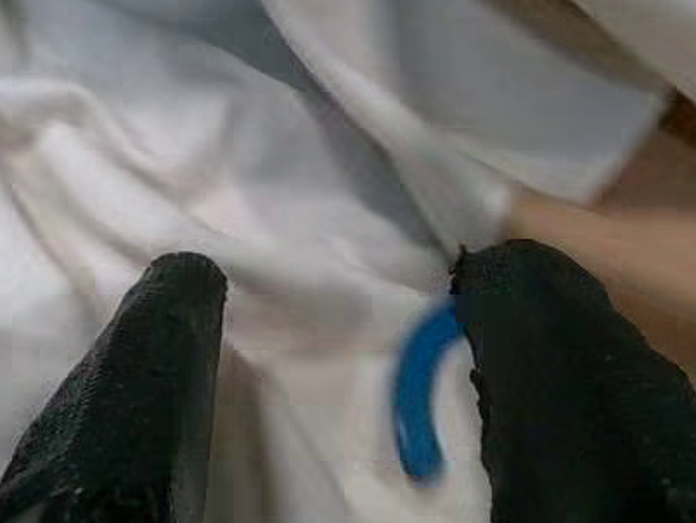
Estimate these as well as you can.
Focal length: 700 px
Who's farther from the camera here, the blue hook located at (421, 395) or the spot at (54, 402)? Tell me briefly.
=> The more distant is the blue hook located at (421, 395).
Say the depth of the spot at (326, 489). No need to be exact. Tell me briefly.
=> Looks like 4 inches.
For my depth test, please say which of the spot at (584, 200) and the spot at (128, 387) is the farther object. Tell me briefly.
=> The spot at (584, 200) sits farther back.
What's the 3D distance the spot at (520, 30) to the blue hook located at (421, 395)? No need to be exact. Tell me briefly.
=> Best guess: 2 inches.
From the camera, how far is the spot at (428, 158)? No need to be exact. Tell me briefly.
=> The camera is 4 inches from the spot at (428, 158).
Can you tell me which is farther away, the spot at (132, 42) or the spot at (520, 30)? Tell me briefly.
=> I think the spot at (132, 42).
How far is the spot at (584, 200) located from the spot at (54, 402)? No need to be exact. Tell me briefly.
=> 3 inches
